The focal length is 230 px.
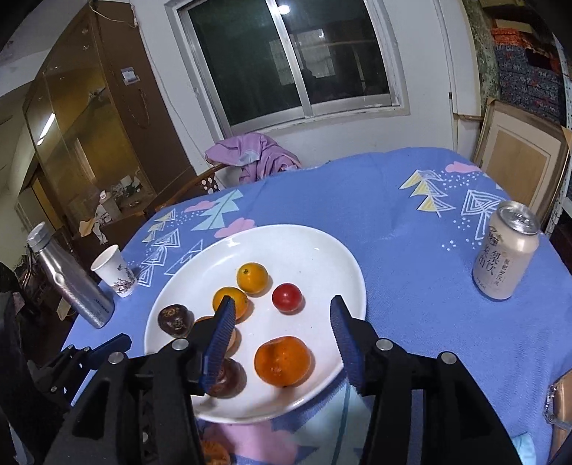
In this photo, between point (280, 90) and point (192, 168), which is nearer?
point (280, 90)

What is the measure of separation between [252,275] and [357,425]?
189 mm

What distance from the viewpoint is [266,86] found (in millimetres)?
1190

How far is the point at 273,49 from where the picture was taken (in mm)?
1030

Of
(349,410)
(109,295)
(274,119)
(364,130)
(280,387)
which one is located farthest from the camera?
(274,119)

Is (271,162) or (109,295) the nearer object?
(109,295)

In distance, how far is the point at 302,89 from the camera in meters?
1.138

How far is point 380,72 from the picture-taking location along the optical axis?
1.009m

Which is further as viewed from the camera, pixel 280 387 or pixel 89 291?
pixel 89 291

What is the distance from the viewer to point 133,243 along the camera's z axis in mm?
515

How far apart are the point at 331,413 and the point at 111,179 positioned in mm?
1957

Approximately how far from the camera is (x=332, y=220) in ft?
1.143

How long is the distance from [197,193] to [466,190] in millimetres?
1199

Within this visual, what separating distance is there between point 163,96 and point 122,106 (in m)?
0.375

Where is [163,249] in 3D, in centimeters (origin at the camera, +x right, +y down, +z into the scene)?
(-26.1, 3.5, 43.7)

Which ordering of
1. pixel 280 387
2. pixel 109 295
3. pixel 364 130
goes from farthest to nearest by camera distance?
1. pixel 364 130
2. pixel 109 295
3. pixel 280 387

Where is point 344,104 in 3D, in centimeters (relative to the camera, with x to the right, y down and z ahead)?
(34.3, -76.0, 116.6)

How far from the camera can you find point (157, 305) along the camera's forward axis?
255mm

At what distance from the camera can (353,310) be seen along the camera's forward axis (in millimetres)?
189

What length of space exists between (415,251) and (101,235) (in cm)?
156.9

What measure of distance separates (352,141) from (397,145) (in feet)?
0.875

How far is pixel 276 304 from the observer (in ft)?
0.730

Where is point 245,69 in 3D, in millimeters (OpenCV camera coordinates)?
(-243, -1011, 1133)
